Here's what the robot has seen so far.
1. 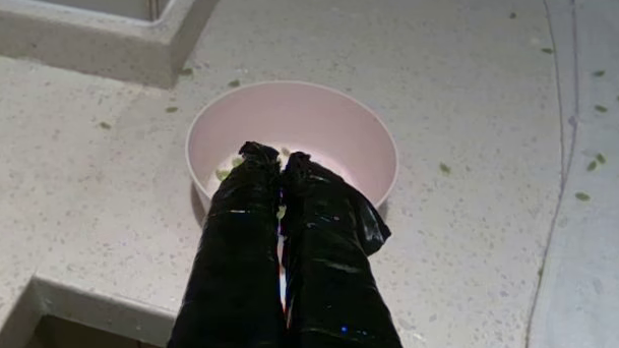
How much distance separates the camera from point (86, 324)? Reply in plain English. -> Depth: 36.5 cm.
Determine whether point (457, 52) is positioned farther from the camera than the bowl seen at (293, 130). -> yes
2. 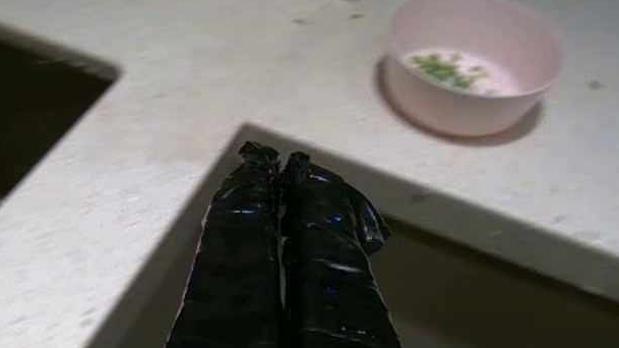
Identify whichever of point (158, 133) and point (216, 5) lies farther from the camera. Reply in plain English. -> That would be point (216, 5).
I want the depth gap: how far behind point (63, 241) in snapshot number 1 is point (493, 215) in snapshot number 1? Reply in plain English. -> 6.0 cm.
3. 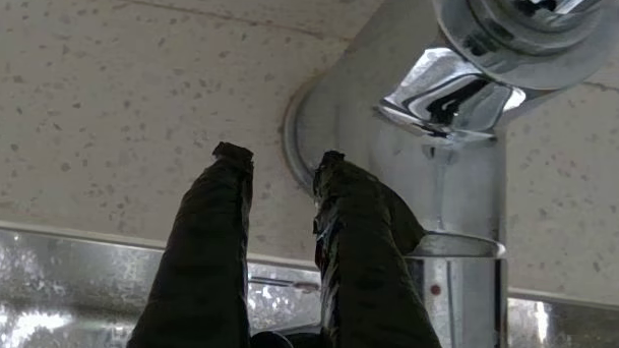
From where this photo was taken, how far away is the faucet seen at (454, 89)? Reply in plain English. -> Roughly 16.5 cm from the viewpoint.
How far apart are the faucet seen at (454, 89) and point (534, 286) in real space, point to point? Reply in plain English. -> 12.8 cm
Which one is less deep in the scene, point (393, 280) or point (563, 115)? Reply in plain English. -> Point (393, 280) is closer to the camera.
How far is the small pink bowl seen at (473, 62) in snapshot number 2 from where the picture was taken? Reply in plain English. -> 52.7 cm or so.
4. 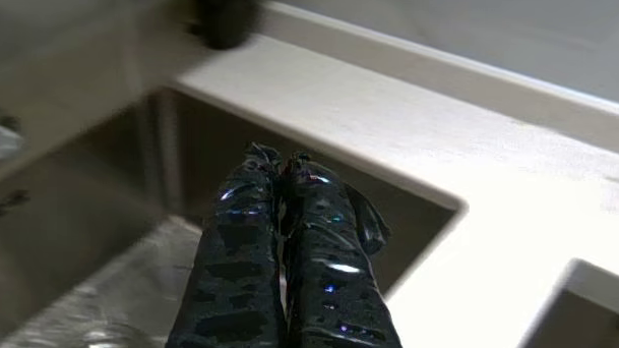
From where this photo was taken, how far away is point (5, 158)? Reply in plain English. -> Roughly 64.0 cm from the viewpoint.
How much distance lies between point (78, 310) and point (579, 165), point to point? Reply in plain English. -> The distance is about 56.0 cm.
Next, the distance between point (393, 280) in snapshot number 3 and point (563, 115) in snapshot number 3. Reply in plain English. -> approx 21.2 cm
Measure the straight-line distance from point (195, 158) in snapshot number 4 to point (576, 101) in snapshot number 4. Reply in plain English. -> Somewhere around 42.2 cm.
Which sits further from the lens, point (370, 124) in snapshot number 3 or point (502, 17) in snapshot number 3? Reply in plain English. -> Point (370, 124) in snapshot number 3.
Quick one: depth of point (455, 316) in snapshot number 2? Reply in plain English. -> Its depth is about 51.5 cm.
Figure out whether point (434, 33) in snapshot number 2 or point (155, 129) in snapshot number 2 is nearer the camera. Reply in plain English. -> That would be point (155, 129) in snapshot number 2.
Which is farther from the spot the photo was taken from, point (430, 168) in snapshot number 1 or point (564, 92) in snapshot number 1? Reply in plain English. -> Point (564, 92) in snapshot number 1 is more distant.
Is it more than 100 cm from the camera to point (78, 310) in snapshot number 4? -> no
